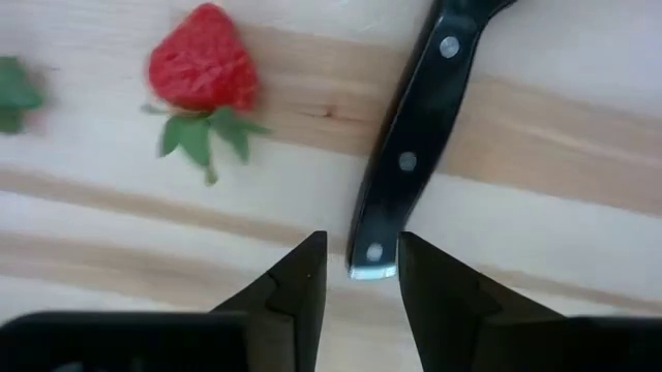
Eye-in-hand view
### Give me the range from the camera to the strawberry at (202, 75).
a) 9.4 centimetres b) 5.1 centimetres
a)

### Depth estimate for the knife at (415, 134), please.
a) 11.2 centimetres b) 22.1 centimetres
a)

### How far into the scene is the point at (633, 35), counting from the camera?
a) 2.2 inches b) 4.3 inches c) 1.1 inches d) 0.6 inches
b)

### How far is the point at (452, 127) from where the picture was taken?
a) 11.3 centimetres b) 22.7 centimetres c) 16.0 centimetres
a)

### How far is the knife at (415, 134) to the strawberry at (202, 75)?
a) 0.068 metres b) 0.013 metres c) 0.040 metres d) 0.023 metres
a)

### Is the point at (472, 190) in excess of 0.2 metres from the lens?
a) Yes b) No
b)

